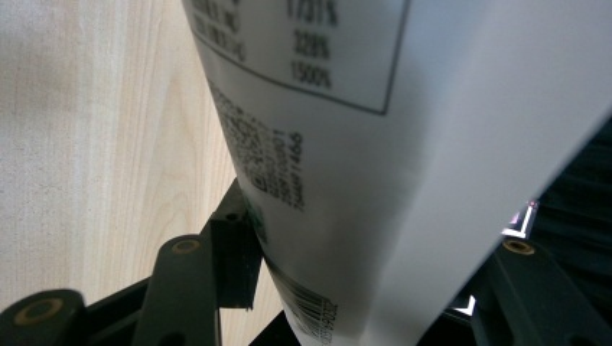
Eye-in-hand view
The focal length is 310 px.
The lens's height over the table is 6 inches.
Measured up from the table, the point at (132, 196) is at 0 inches.
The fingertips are 5 inches off the table.
